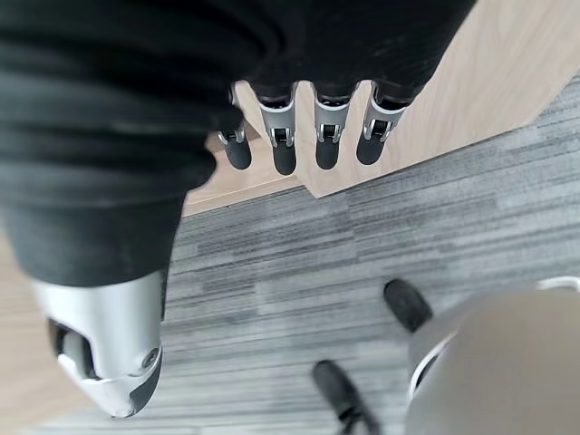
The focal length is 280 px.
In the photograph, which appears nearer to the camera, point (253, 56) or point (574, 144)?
point (253, 56)

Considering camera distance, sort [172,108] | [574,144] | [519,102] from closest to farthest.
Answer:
[172,108], [519,102], [574,144]

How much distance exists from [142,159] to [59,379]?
0.663 metres

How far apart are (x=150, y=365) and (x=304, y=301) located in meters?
0.575

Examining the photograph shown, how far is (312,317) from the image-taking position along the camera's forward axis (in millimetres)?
647

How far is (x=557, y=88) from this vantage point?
1.439 feet

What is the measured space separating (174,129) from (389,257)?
612mm

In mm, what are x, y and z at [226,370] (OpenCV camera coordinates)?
(-119, 343, 700)

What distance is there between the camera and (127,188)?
0.198 ft

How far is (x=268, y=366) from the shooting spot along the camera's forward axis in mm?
667

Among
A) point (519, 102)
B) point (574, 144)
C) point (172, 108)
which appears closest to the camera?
point (172, 108)

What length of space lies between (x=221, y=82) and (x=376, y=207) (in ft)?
2.006

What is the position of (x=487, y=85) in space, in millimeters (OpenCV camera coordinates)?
(291, -198, 389)

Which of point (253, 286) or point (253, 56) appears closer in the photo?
point (253, 56)

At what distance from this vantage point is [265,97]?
10.7 centimetres

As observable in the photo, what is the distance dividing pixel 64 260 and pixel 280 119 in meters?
0.115

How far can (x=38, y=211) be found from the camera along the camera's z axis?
70 millimetres

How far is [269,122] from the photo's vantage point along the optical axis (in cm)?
15.5

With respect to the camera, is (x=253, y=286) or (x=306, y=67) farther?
(x=253, y=286)

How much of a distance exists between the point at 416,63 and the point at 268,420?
0.753 meters

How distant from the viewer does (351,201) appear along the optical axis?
64.8 centimetres

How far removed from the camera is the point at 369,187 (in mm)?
639

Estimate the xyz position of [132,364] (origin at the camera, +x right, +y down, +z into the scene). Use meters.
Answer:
(-0.049, 0.046, 0.098)
